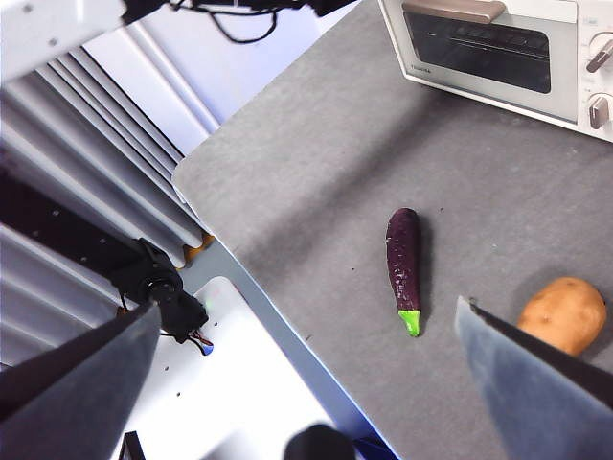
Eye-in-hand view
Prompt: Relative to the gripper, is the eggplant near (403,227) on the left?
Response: no

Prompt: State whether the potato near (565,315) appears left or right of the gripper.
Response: To bring the tool in line with the potato near (565,315), nudge it right.

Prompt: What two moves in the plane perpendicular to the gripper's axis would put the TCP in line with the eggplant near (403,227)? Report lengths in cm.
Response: To line the gripper up with the eggplant near (403,227) in its own frame, it should move 11.4 centimetres to the right and 12.3 centimetres down.

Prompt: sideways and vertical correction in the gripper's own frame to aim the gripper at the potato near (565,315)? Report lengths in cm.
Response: The alignment correction needed for the potato near (565,315) in the gripper's frame is 22.7 centimetres to the right and 14.2 centimetres down.

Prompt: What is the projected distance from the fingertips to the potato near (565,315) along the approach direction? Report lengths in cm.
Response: The remaining forward travel before the fingers are even with the potato near (565,315) is 22.0 centimetres.

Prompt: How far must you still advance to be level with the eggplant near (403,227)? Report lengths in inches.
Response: The approach-axis offset between the TCP and the eggplant near (403,227) is 15.4 inches.

